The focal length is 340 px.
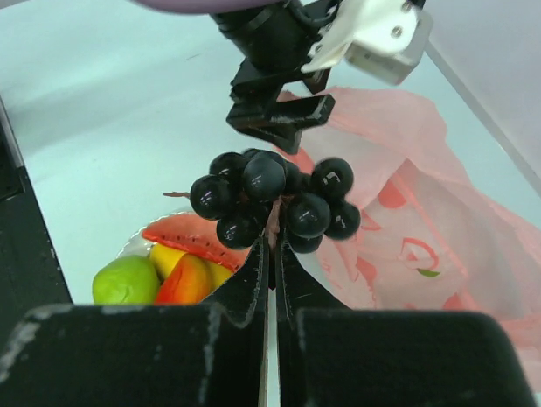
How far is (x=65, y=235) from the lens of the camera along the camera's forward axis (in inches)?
19.63

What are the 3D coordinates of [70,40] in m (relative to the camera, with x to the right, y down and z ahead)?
(-0.347, -0.282, 0.599)

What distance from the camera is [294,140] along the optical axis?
0.969 ft

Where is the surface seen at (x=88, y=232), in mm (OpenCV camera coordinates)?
(-263, 41, 501)

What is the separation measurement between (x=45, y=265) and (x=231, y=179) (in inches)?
18.13

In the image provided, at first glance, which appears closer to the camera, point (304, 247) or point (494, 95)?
point (304, 247)

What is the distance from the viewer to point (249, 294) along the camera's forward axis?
0.088m

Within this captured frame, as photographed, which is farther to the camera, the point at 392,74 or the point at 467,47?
the point at 467,47

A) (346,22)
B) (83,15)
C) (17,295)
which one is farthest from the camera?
(83,15)

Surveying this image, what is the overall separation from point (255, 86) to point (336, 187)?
0.499 ft

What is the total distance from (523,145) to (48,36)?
0.821 metres

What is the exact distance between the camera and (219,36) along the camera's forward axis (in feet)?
2.019

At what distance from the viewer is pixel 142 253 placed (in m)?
0.456

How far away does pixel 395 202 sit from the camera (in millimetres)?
521

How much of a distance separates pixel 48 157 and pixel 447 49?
0.687 m

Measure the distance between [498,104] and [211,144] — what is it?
474 mm

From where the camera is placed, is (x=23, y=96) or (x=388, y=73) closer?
(x=388, y=73)

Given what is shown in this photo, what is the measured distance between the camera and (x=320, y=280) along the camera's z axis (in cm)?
48.7

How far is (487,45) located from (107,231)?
25.39 inches

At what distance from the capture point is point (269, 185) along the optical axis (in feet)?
0.455

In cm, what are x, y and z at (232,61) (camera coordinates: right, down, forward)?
(-6.5, -24.7, 60.0)

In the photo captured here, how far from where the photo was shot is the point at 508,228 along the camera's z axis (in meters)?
0.511

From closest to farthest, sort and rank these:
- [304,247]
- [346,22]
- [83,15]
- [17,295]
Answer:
[304,247], [346,22], [17,295], [83,15]
